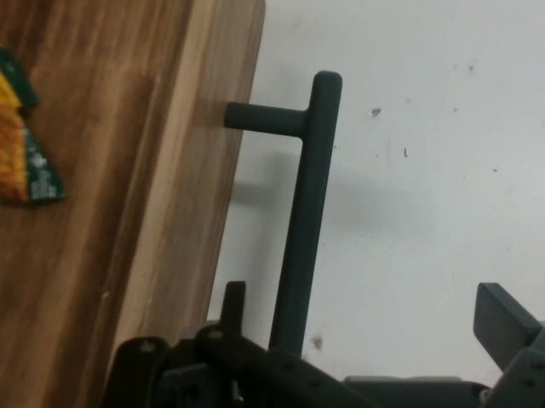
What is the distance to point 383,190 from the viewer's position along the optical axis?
1.037 ft

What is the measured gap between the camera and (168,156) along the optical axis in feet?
0.63

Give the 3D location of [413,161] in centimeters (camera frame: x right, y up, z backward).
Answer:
(8.7, 2.6, -31.9)

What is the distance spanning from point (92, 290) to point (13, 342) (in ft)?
0.10

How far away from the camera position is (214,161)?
0.26 meters

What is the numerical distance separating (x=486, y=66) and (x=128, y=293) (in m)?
0.27

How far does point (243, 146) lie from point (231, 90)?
64mm

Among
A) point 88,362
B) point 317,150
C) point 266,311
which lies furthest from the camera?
point 266,311

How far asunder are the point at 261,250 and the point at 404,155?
4.20 inches

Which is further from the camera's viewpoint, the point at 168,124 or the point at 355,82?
the point at 355,82

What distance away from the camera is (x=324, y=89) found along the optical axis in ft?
0.85

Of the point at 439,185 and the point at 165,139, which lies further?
the point at 439,185

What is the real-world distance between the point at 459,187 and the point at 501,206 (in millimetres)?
26

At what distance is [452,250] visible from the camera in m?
0.30

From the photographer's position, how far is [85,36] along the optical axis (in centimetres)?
19.7

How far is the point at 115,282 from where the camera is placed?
0.18m

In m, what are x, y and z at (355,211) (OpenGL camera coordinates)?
(0.050, -0.005, -0.315)

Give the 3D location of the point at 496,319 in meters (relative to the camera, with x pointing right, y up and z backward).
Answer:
(0.066, -0.034, -0.154)

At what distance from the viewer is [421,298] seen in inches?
11.76

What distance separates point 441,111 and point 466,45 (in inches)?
1.91

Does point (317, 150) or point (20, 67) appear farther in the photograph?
point (317, 150)

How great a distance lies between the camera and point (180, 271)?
22.2 centimetres

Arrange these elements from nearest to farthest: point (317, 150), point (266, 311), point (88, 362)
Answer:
point (88, 362) < point (317, 150) < point (266, 311)
